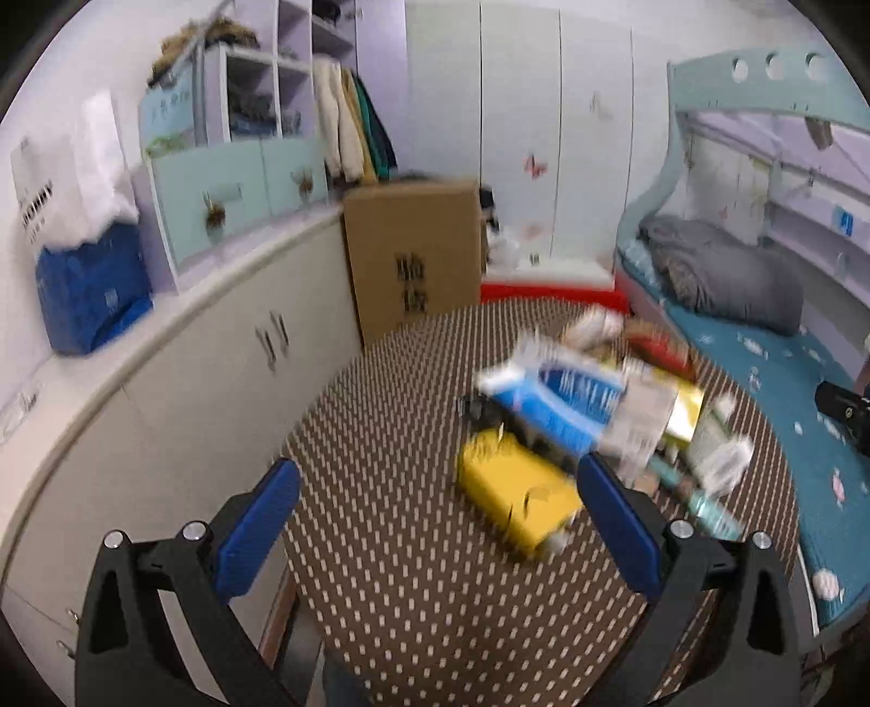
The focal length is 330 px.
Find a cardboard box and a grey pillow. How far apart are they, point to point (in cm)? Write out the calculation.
Cardboard box: pixel (412, 234), depth: about 102.2 cm
Grey pillow: pixel (717, 276), depth: about 98.4 cm
Offset across the image: about 124.0 cm
Depth offset = 102.2 - 98.4 = 3.8 cm
Straight-line distance = sqrt(offset across the image^2 + depth offset^2) = sqrt(124.0^2 + 3.8^2) = 124.1 cm
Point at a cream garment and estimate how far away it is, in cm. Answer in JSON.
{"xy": [340, 134], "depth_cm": 96.5}
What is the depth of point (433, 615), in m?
0.17
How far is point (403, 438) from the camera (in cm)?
30.8
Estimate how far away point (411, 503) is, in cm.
25.0
